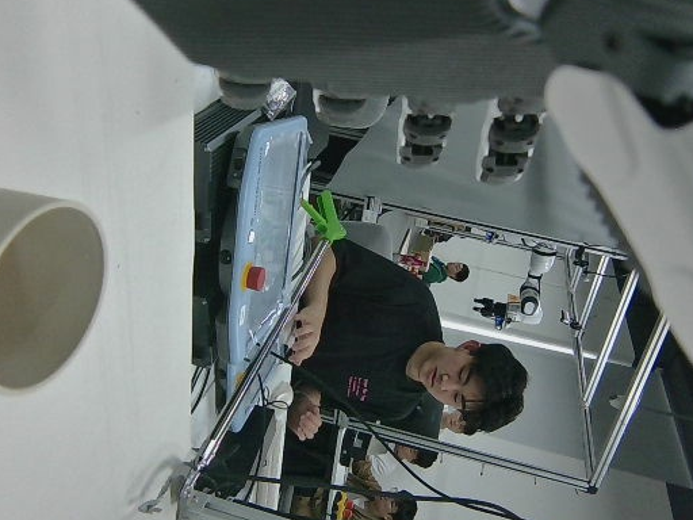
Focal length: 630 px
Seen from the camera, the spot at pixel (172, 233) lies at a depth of 575 mm.
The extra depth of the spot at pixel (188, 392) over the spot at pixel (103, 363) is 187 mm.
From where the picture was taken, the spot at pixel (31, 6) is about 347 mm away.
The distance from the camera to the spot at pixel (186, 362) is 676 mm.
